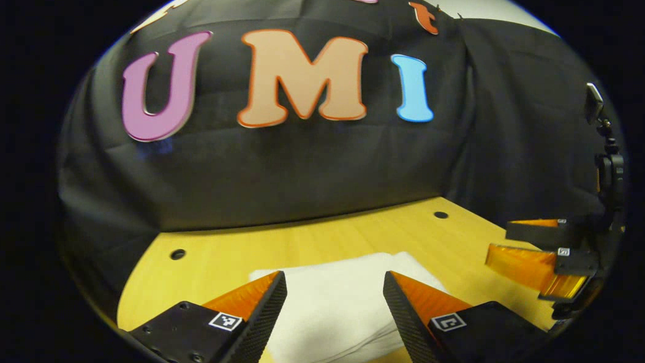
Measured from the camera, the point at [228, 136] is 43.0cm away.
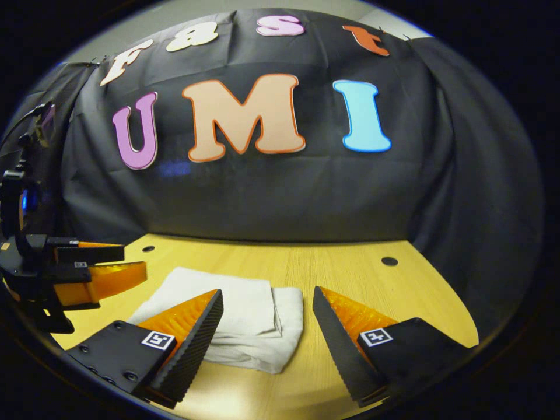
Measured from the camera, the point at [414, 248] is 53.9cm away.
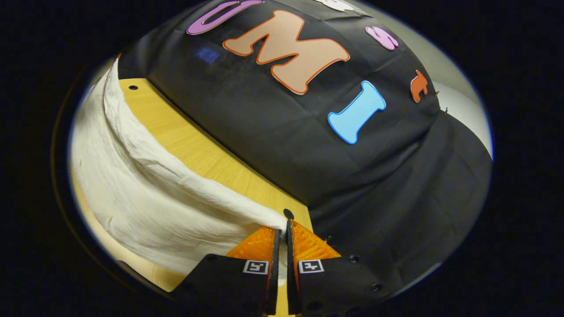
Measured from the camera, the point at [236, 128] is 47.0cm away.
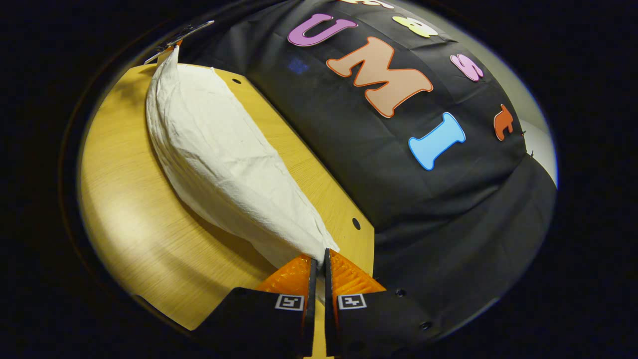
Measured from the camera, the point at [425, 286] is 49.7cm away.
